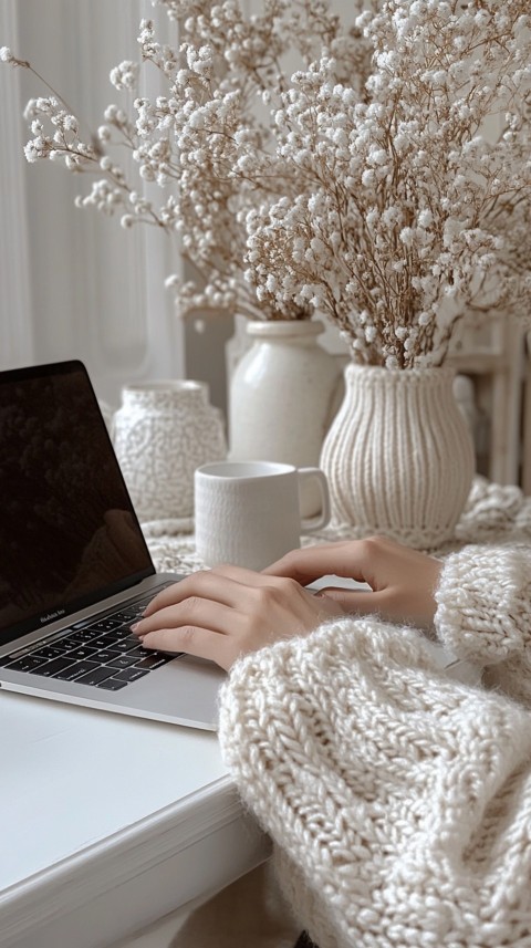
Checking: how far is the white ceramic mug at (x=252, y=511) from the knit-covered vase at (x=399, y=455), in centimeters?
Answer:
18.4 cm
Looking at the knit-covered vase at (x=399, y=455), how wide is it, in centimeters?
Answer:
14.3 cm
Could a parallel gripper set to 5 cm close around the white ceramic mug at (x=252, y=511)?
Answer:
Nope
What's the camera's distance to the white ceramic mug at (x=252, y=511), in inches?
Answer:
57.0 in
